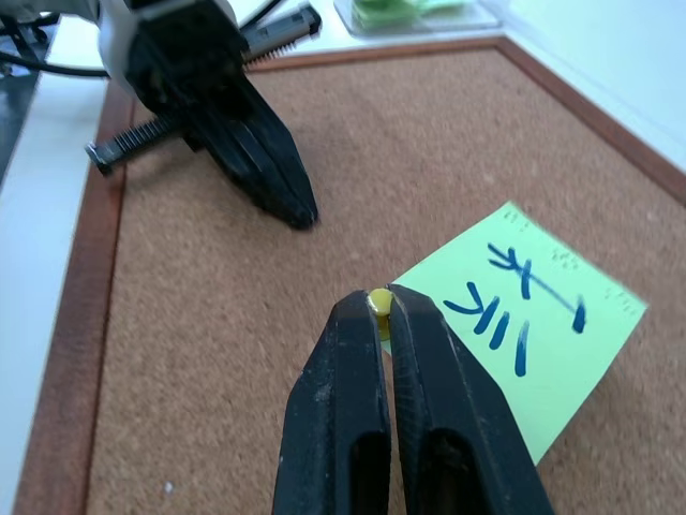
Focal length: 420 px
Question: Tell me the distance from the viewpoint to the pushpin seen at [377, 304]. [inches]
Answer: About 3.7 inches from the camera.

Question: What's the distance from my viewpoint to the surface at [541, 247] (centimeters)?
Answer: The surface at [541, 247] sits about 17.4 centimeters away.

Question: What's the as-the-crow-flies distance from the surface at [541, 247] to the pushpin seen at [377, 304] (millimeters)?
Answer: About 111 millimeters apart.

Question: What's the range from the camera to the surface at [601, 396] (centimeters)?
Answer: I'd estimate 13.7 centimeters.

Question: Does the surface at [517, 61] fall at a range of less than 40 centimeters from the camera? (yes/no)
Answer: yes

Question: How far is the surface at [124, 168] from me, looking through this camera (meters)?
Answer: Close to 0.209 meters.

